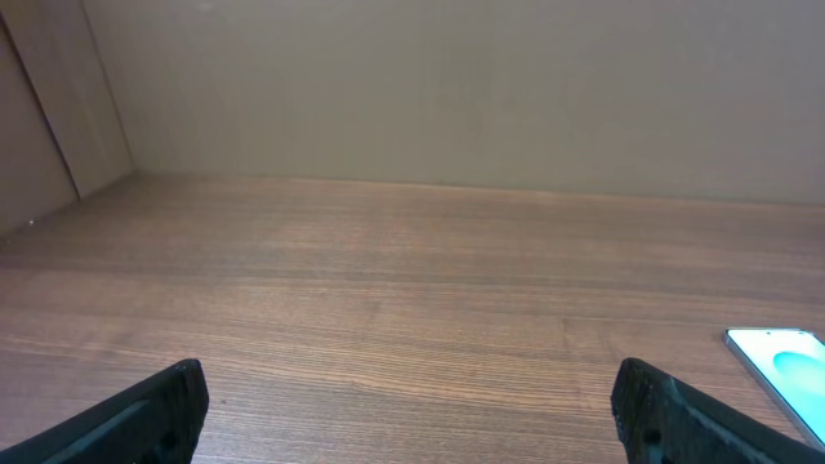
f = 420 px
how much to nudge the hand left or right for the phone
Report lengths in inches.

right: 11.4 in

